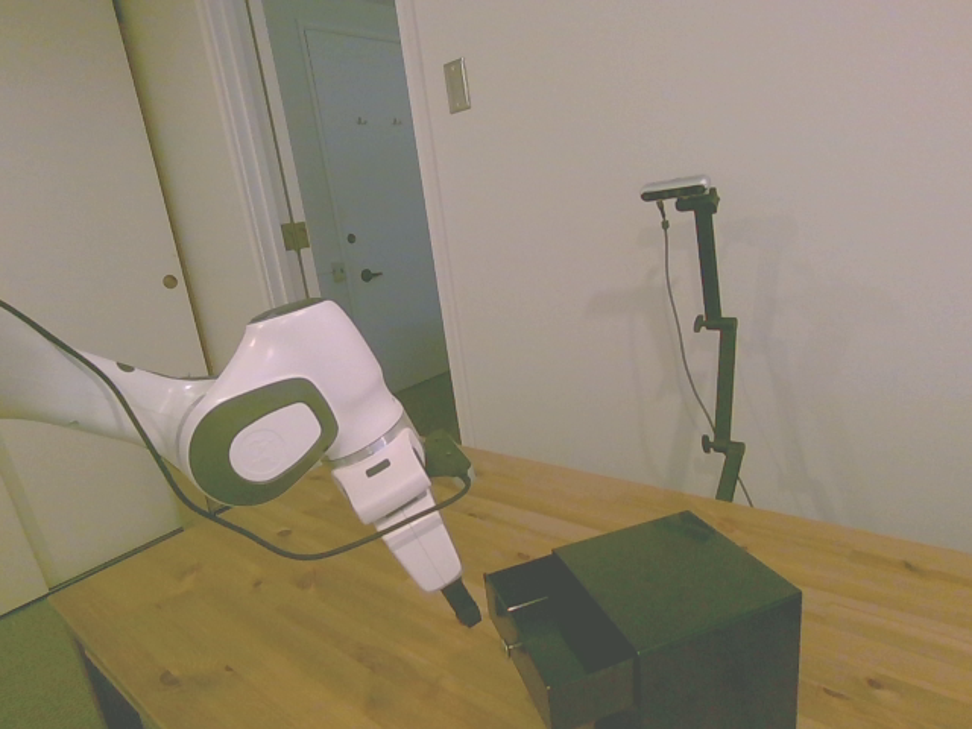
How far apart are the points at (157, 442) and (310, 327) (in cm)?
17.3
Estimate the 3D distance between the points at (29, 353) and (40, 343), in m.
0.015
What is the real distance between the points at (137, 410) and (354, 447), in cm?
18.4
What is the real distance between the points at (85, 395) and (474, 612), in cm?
38.5
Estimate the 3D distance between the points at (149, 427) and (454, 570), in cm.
28.5
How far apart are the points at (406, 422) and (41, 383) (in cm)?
27.7
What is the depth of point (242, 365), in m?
0.460
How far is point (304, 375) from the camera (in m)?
0.468
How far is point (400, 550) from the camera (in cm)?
47.4
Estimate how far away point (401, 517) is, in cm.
47.8
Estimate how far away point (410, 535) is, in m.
0.475
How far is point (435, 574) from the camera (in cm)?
48.3
